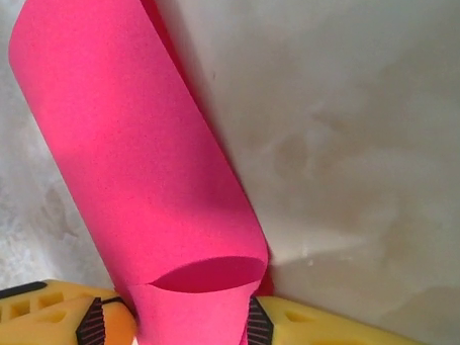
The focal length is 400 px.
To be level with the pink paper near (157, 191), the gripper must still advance 31 millimeters.
